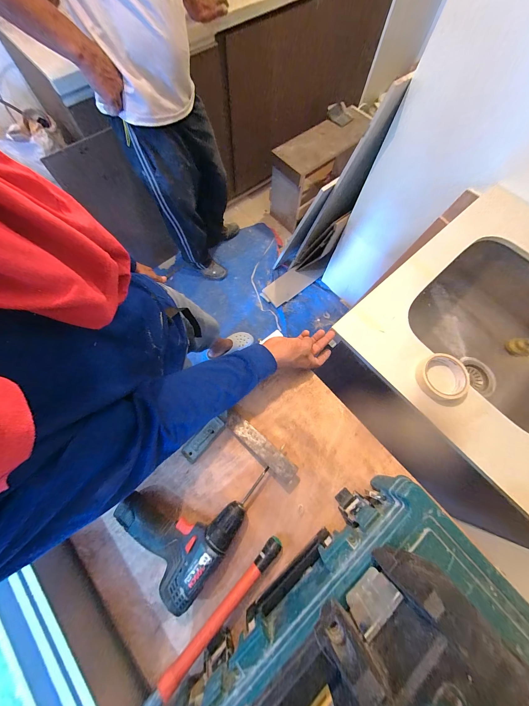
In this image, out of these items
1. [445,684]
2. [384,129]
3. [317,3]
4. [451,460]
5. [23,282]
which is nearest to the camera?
[23,282]

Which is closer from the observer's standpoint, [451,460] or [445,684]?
[445,684]

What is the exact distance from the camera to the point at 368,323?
0.562m

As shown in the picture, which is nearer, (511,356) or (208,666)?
(208,666)

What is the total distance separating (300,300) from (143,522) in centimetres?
136.2

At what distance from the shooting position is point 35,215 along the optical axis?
178 mm

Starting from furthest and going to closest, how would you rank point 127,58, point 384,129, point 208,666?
point 384,129 > point 127,58 > point 208,666

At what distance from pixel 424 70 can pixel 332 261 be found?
79.9 cm

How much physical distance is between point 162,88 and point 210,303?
92.2 centimetres

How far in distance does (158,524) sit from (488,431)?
638 millimetres

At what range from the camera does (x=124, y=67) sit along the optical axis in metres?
0.627

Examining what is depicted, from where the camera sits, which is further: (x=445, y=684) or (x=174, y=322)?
(x=174, y=322)

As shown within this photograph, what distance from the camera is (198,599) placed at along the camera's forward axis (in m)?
0.408

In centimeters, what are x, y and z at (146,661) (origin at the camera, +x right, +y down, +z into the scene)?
(-18.3, 47.2, 38.1)

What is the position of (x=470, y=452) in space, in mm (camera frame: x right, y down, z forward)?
(405, 194, 499)

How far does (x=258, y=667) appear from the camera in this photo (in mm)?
315

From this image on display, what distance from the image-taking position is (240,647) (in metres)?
0.332

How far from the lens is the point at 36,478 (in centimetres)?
20.6

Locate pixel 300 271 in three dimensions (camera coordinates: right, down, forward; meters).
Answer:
(0.221, -0.515, 1.531)

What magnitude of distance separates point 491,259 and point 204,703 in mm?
1077

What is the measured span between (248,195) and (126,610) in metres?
2.014

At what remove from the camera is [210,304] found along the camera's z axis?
1.495 meters

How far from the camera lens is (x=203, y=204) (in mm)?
1101
